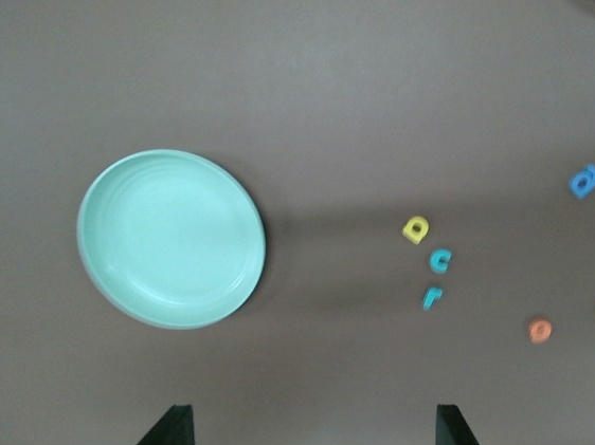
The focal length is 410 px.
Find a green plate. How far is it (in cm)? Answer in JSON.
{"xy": [173, 242], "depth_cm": 46.0}
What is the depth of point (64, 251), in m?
0.466
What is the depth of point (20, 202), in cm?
44.9
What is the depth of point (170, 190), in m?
0.443
